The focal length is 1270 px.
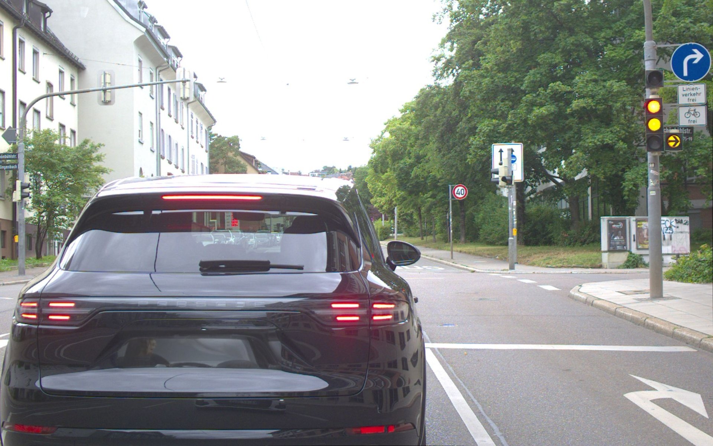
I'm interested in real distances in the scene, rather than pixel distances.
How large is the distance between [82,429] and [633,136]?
36462 mm

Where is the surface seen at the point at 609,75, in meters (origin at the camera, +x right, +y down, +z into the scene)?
(8.30, -4.61, 41.40)

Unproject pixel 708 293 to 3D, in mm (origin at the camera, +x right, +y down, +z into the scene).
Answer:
(5507, 1157, 19752)

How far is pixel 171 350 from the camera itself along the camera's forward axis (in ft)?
17.3

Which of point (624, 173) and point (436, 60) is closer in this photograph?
point (624, 173)

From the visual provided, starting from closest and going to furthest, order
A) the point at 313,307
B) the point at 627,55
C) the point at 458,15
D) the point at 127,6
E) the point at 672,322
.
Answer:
the point at 313,307 → the point at 672,322 → the point at 627,55 → the point at 458,15 → the point at 127,6

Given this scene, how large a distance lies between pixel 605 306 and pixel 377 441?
14.7 m

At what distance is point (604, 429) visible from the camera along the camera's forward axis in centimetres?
889

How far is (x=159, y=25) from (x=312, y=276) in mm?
70896

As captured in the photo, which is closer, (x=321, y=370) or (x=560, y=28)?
(x=321, y=370)

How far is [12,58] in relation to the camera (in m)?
52.5

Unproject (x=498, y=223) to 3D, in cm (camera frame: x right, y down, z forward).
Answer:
(815, 30, 7158)

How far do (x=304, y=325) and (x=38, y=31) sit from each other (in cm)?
5417

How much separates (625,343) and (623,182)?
2979cm

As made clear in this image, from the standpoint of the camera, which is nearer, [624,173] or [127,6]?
[624,173]

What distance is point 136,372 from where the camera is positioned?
5.17 metres

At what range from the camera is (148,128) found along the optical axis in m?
69.5

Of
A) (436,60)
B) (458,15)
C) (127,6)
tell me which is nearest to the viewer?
(458,15)

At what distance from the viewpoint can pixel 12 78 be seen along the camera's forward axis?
5262 centimetres

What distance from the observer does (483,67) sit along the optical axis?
182 feet

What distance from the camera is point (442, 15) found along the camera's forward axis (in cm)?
5385

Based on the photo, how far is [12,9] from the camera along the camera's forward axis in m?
52.8

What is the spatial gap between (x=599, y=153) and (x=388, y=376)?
3813 cm
